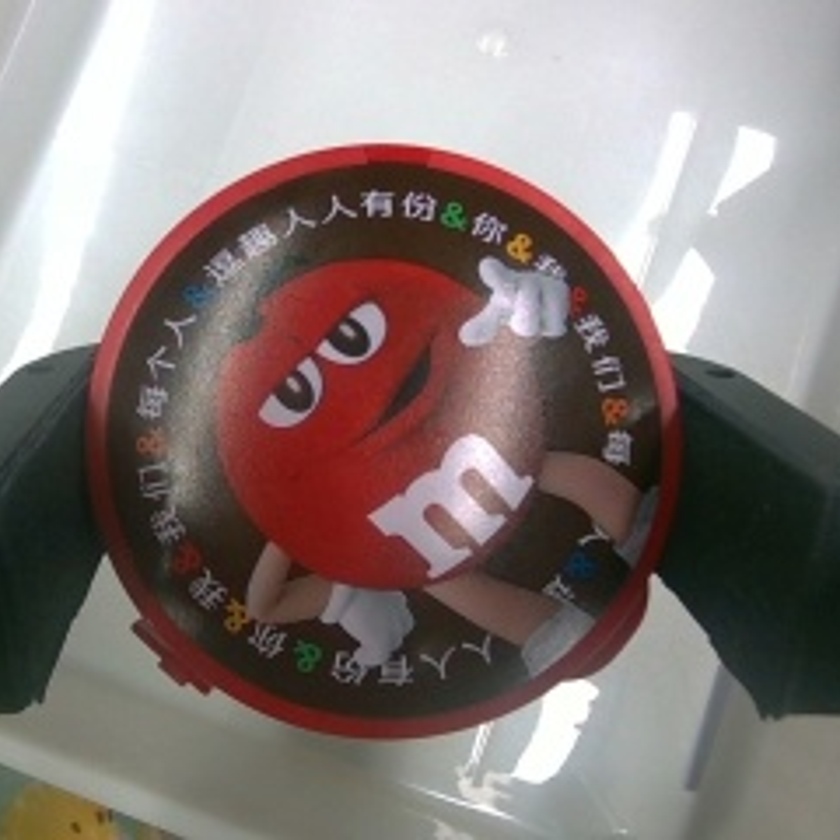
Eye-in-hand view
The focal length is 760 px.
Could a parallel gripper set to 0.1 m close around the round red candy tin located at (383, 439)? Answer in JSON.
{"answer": true}
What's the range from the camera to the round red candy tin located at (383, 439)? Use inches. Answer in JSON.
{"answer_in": 2.9}
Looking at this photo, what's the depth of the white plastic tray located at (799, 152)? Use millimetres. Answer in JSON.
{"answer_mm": 162}
